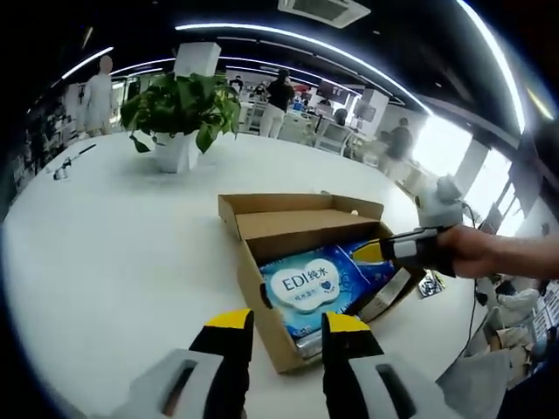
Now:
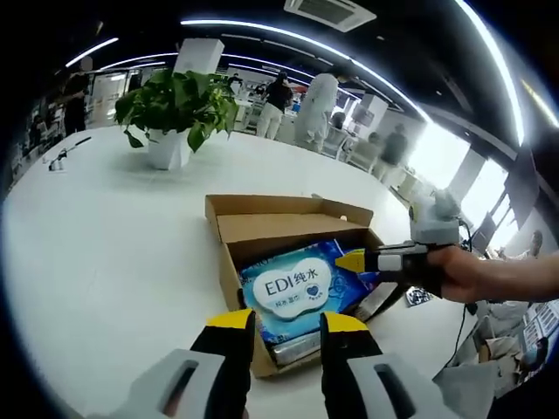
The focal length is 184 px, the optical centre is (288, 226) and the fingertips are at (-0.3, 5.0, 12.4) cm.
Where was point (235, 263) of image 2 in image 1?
[256, 259]
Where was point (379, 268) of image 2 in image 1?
[396, 255]
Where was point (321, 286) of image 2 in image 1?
[333, 281]
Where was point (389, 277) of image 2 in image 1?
[405, 263]
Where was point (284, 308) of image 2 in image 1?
[303, 302]
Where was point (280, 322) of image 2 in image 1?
[301, 315]
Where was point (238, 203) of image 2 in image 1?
[252, 202]
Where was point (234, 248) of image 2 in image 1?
[254, 245]
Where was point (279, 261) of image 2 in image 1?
[294, 258]
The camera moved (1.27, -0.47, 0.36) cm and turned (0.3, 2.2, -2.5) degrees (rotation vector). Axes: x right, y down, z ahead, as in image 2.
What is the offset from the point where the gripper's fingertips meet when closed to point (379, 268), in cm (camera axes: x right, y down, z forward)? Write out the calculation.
Same point in image 1: (396, 255)
Lens distortion: too large to triangulate
Depth by eye ~ 21.3 cm
Right of the camera ~ 11.8 cm
Down from the camera ~ 5.4 cm
From the fingertips = (right, down, depth) - fingertips = (11.8, 5.4, 21.3) - (-0.3, 5.0, 12.4) = (12.1, 0.4, 8.9) cm
Between the fingers? no
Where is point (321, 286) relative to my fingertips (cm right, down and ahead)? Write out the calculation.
Same point in image 1: (333, 281)
Lens distortion: small
With the camera's turn undone = (333, 281) rotated by (-0.3, -2.2, 2.5) degrees = (323, 283)
Shift in y = 283 - 286 = -3 px, too small to triangulate
Depth by eye ~ 24.4 cm
Right of the camera ~ 4.7 cm
Down from the camera ~ 8.2 cm
From the fingertips = (right, down, depth) - fingertips = (4.7, 8.2, 24.4) - (-0.3, 5.0, 12.4) = (5.0, 3.2, 12.0) cm
Between the fingers? no
